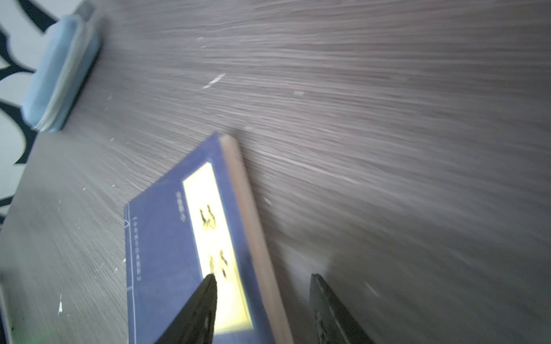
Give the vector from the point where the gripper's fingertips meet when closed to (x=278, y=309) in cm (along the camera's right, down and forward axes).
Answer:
(1.0, 2.1, 1.3)

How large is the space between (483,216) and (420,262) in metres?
0.03

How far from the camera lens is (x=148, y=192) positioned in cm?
16.3

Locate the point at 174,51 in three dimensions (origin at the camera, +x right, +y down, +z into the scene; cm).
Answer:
(-9.6, -12.4, 20.9)

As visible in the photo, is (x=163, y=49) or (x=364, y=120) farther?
(x=163, y=49)

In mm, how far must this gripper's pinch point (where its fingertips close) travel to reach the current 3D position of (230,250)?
29

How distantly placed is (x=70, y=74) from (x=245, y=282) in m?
0.39

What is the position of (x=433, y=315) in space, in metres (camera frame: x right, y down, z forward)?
(0.072, 0.056, 0.081)

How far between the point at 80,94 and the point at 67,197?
0.16 m

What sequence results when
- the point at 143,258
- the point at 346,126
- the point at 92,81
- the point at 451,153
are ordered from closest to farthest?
the point at 451,153 → the point at 346,126 → the point at 143,258 → the point at 92,81

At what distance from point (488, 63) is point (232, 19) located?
17.8 centimetres

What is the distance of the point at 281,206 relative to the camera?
0.401 ft

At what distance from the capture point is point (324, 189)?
4.39 inches

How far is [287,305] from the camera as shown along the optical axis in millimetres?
109

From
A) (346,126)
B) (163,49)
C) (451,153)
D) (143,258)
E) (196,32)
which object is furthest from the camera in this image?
(163,49)

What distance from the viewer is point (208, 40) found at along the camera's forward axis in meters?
0.18

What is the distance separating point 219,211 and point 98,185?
20.0cm

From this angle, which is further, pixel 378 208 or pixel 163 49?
pixel 163 49

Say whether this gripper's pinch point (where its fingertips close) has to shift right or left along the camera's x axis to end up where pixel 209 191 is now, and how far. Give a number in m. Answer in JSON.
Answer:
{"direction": "left", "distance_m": 0.035}

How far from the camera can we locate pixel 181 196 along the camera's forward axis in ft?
0.47

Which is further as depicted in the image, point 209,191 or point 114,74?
point 114,74

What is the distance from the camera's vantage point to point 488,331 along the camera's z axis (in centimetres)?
7.4

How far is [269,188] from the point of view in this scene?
129 mm

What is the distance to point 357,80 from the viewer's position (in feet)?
0.38

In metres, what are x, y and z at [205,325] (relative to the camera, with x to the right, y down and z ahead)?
(-0.022, 0.055, 0.075)

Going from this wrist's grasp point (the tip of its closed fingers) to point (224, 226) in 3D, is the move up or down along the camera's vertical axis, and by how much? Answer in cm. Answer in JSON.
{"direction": "up", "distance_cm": 2.0}

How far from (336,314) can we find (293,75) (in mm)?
130
